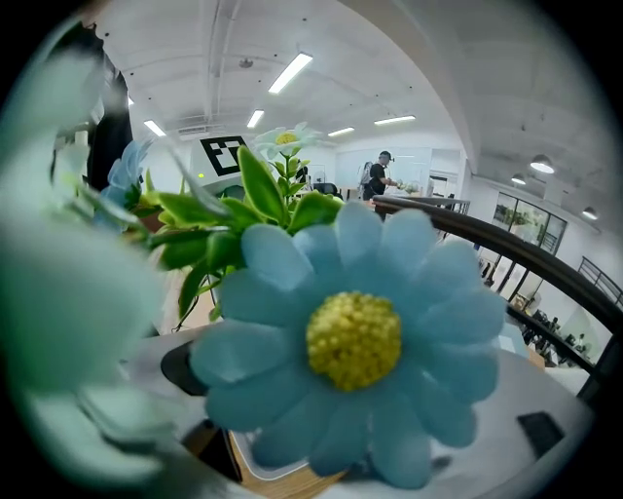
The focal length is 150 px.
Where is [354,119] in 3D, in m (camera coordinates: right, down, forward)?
(1.686, -4.786, 4.186)

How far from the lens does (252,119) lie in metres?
3.065

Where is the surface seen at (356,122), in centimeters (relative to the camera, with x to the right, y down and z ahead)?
(177.7, -473.3, 427.1)

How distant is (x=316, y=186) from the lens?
1742mm

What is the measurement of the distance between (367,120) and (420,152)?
2.151m

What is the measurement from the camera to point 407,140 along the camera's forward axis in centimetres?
363.9

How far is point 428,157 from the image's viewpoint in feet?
10.943

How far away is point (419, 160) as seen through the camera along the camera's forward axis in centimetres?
359.3

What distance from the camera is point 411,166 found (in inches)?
151.09

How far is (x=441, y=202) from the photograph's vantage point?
1.269m

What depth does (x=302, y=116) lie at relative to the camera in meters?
4.381
